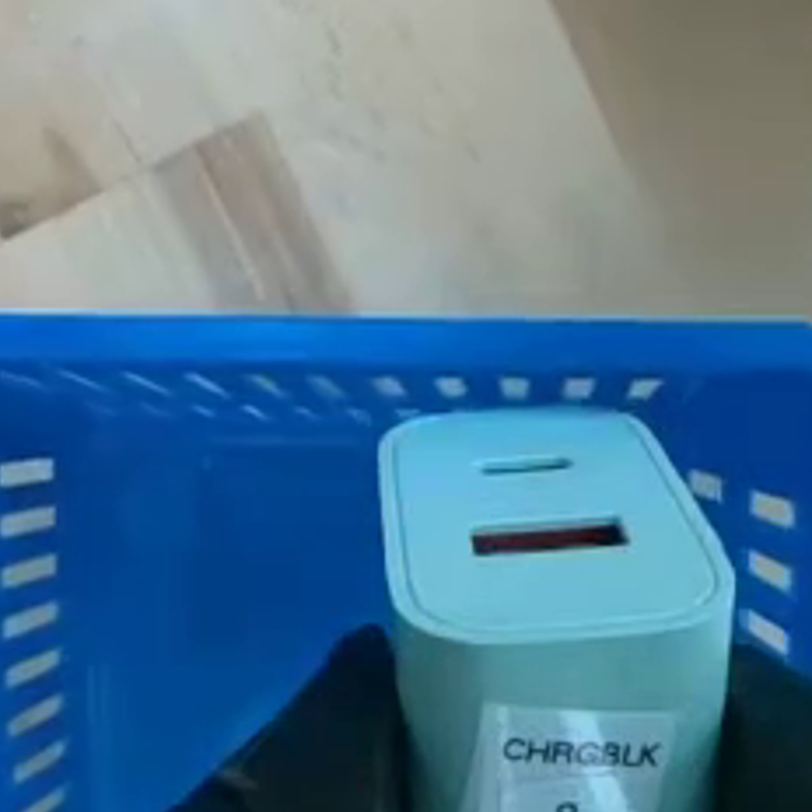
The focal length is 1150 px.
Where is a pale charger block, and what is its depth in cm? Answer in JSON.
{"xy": [551, 638], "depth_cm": 8.2}
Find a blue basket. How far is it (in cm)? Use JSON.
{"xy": [50, 638], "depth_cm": 16.0}
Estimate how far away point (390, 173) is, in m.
0.166
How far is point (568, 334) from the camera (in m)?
0.108
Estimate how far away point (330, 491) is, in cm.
16.7
